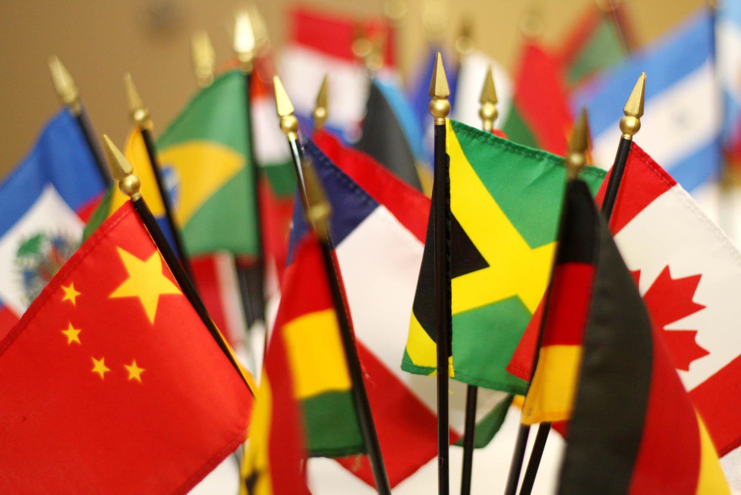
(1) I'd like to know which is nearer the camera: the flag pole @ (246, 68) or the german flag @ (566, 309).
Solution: The german flag is nearer the lens.
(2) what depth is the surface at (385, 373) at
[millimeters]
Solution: 489mm.
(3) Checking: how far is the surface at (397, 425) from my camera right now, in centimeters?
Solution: About 48.5cm from the camera.
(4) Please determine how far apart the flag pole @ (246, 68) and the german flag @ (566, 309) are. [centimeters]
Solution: Best guess: 25.8cm.
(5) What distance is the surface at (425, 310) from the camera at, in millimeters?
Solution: Approximately 446mm.
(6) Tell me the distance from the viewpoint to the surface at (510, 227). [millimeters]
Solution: Roughly 460mm from the viewpoint.
